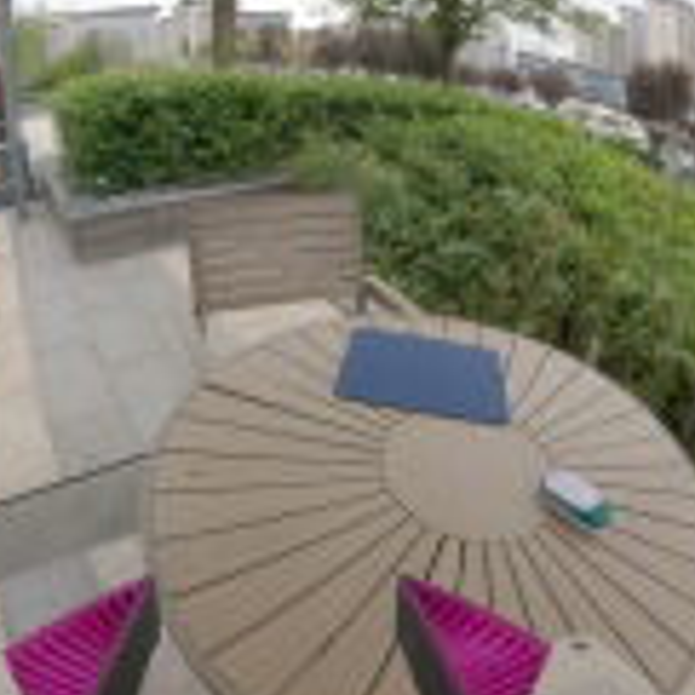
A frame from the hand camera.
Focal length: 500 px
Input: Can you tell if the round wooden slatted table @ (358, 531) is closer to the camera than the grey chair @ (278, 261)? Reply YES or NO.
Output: YES
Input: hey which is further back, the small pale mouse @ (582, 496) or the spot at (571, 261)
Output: Comparing how far the small pale mouse @ (582, 496) and the spot at (571, 261) are from the camera, the farther is the spot at (571, 261).
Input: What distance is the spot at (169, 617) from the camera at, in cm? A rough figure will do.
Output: The depth at the spot at (169, 617) is 39 centimeters.
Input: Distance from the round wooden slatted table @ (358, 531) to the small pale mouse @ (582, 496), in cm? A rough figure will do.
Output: The distance from the small pale mouse @ (582, 496) to the round wooden slatted table @ (358, 531) is 28 centimeters.
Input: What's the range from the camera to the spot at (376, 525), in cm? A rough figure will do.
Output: Relative to the camera, the spot at (376, 525) sits at a depth of 52 centimeters.
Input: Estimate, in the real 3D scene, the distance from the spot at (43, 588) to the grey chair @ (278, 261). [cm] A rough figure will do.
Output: A straight line from the spot at (43, 588) to the grey chair @ (278, 261) would be 113 centimeters long.
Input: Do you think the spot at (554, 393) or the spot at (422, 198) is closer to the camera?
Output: From the camera's viewpoint, the closer of the spot at (554, 393) and the spot at (422, 198) is the spot at (554, 393).
